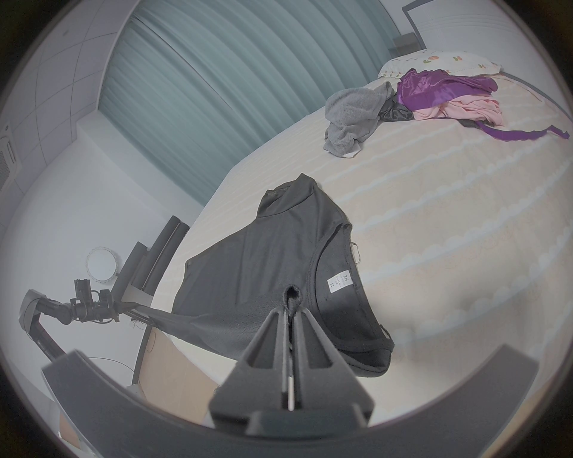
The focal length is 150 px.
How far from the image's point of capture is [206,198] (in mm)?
2406

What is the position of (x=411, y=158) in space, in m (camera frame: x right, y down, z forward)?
(0.229, -0.129, 0.219)

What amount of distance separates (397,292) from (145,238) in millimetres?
2664

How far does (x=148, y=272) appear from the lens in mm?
1582

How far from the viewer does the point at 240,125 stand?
140.7 cm

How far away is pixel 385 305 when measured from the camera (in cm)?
13.8

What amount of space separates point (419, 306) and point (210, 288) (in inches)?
16.39

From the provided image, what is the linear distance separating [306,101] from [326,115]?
1.15 metres

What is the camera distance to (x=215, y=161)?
1816mm

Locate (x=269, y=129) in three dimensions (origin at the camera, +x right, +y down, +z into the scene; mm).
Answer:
(-169, -1020, 1415)

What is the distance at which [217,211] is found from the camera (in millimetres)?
766

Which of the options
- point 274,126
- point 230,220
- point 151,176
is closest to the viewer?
point 230,220

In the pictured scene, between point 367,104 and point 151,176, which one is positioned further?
point 151,176

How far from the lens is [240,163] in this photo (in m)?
1.33

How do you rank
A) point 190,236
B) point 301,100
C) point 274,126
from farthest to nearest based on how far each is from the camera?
point 274,126 → point 301,100 → point 190,236

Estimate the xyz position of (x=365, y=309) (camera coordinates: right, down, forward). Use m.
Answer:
(0.087, 0.088, 0.145)

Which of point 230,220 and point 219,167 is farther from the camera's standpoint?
point 219,167

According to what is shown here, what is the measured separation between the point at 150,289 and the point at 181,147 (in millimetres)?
1925

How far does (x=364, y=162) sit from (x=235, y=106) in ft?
5.22

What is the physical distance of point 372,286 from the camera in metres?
0.16

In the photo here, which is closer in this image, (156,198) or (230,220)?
(230,220)

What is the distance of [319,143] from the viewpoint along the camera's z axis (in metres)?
0.50

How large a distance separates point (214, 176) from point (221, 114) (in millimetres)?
902
